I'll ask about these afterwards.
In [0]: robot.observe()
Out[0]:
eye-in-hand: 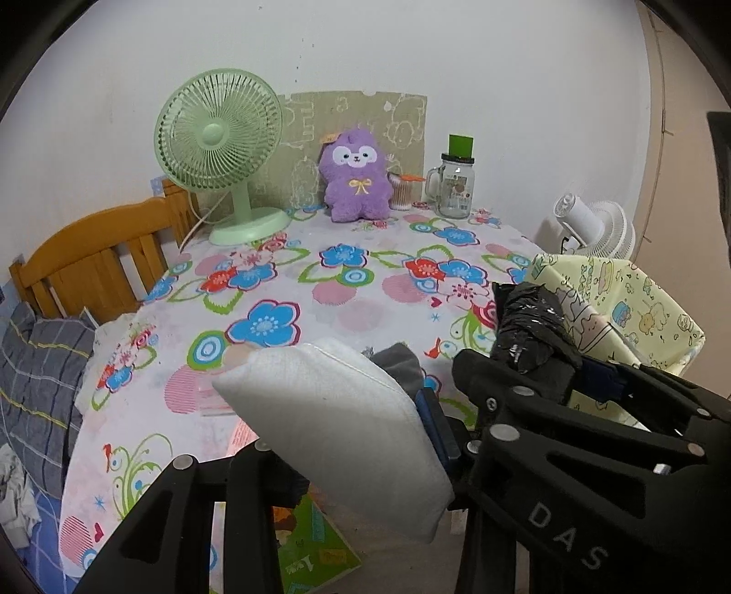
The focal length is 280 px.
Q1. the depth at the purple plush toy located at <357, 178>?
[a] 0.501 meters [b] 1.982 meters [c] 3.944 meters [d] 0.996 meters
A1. a

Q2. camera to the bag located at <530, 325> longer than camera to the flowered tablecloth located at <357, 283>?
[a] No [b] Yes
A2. a

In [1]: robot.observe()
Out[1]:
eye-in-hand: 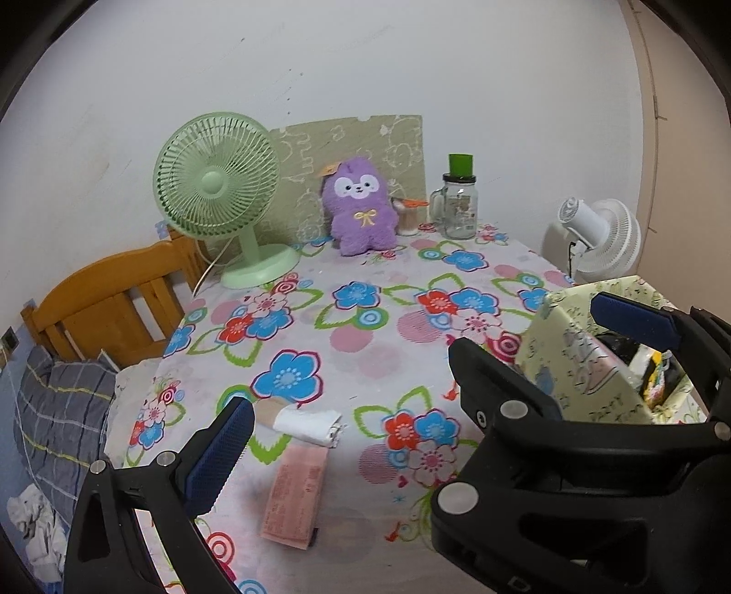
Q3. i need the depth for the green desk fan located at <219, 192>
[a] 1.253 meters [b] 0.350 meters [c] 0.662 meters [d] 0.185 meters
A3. b

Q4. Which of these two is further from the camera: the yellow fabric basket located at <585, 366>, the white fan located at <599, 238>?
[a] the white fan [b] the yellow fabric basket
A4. a

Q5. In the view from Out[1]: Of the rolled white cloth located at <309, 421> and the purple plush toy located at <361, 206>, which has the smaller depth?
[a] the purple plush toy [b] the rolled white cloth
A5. b

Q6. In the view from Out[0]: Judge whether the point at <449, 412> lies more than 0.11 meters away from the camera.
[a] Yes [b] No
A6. a

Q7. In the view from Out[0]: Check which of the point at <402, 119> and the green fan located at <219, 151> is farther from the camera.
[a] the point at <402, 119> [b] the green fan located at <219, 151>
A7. a

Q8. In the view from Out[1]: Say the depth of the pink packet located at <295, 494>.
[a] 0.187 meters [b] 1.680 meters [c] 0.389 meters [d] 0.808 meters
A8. a

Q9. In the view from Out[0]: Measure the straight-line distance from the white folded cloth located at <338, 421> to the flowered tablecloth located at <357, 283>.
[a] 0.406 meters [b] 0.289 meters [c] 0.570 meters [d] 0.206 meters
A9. b

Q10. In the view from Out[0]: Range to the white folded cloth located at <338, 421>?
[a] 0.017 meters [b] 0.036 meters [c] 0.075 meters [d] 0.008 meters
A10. c

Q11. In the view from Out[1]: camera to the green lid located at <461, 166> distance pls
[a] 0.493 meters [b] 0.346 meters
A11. a

